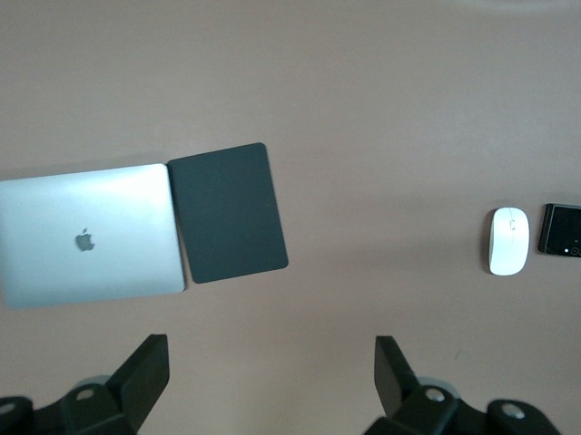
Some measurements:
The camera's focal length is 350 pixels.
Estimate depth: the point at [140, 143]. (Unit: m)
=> Looks like 0.557 meters.
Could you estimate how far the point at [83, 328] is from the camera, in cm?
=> Looks like 59.5 centimeters.
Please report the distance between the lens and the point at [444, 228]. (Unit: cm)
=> Looks like 58.0 centimeters.
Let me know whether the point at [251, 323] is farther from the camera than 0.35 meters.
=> Yes.
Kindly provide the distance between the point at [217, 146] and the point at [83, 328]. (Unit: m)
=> ~0.386 meters
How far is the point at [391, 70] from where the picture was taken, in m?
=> That's 0.547 meters.
